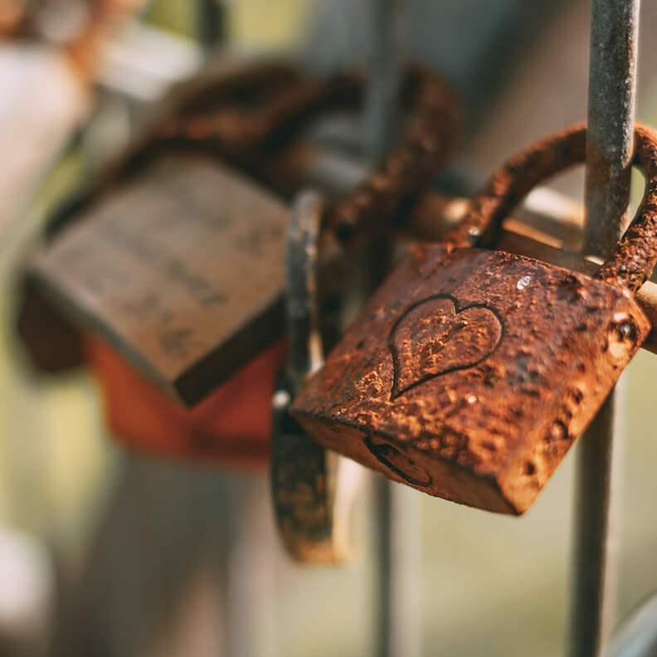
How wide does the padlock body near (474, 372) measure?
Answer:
0.040 m
